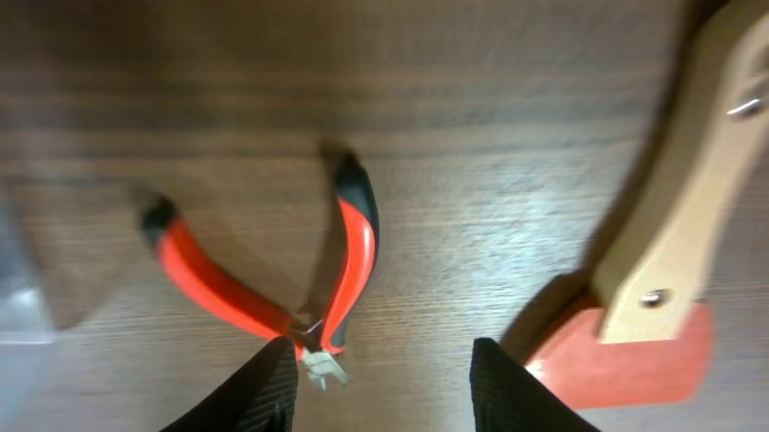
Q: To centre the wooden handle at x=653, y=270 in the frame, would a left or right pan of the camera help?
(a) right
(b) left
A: a
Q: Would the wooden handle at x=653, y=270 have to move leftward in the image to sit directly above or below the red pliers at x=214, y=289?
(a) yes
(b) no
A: a
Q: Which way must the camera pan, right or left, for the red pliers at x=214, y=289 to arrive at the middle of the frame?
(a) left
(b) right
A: a
